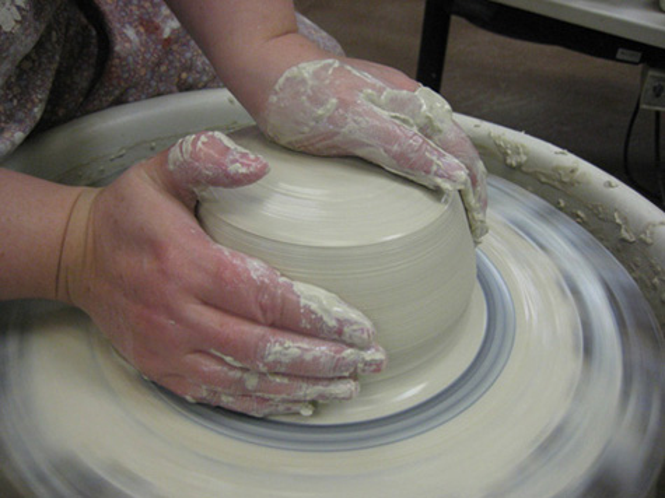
The white bowl form at (356,242) appears at a camera distance of 56 centimeters.
From where the picture was taken, pixel (352,104) is about 58 centimeters away.
Relative to the camera, pixel (326,319) sits at a depth of 54 centimeters.
Taking depth into account, the white bowl form at (356,242) and pixel (352,104) are 9 centimeters apart.
